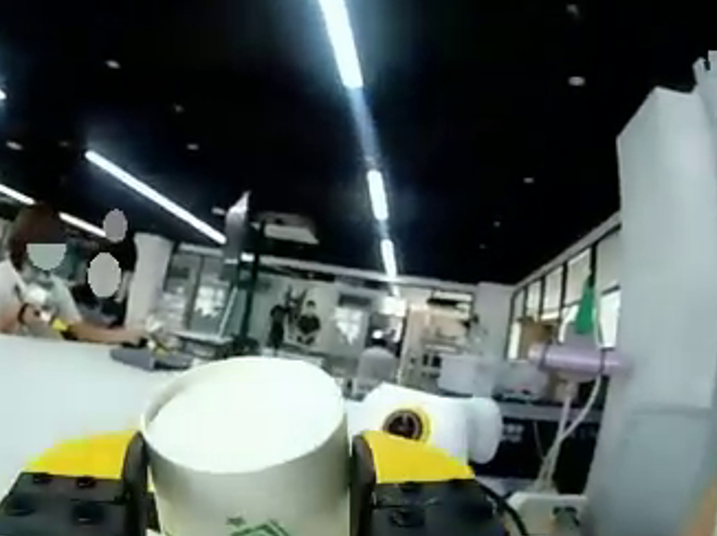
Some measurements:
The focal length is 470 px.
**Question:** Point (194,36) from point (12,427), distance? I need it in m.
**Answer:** 2.786

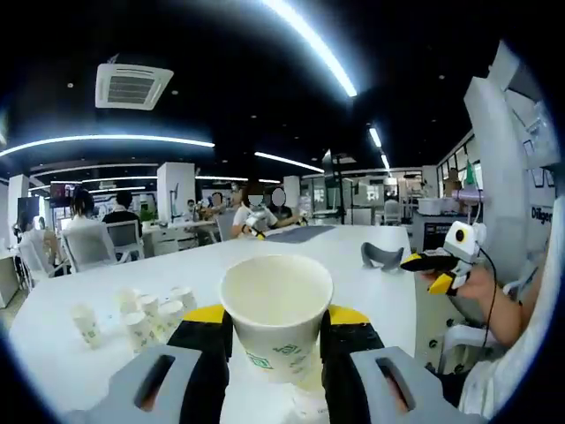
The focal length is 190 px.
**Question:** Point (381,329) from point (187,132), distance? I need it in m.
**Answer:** 4.126

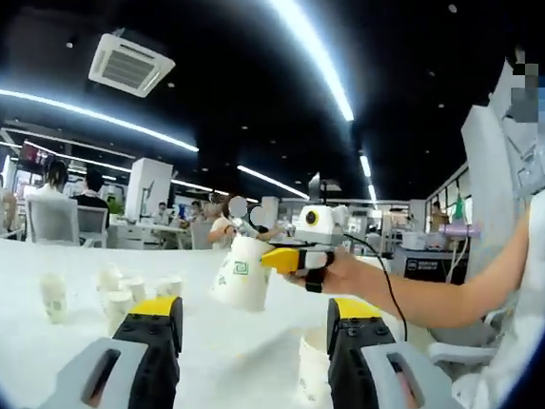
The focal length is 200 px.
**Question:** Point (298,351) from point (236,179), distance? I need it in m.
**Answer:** 5.323

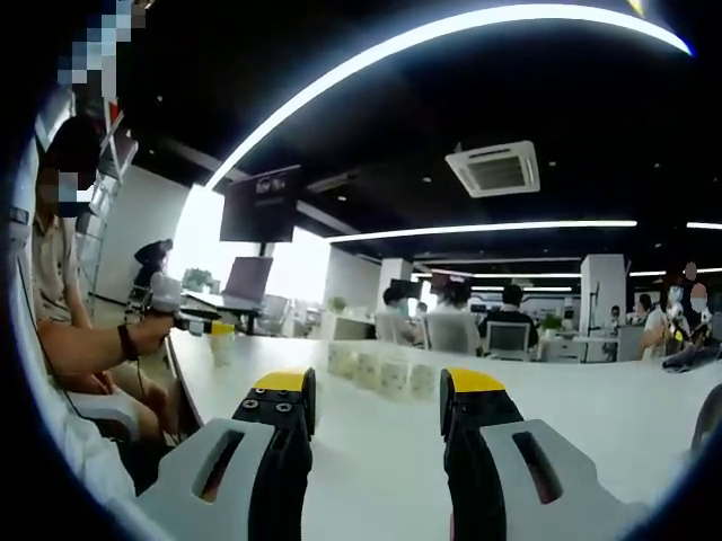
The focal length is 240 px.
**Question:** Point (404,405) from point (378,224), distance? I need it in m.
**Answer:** 4.924

